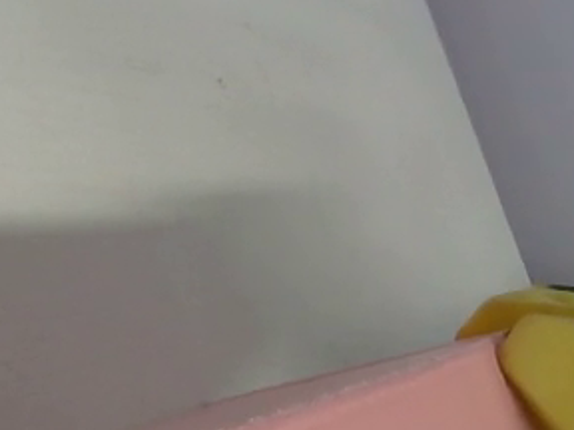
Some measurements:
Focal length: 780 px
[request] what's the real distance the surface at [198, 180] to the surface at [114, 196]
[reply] Best guess: 5.1 centimeters.
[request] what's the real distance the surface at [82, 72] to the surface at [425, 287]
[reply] Best guess: 25.5 centimeters.
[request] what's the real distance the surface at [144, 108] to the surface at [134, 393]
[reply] Best guess: 10.7 centimeters.
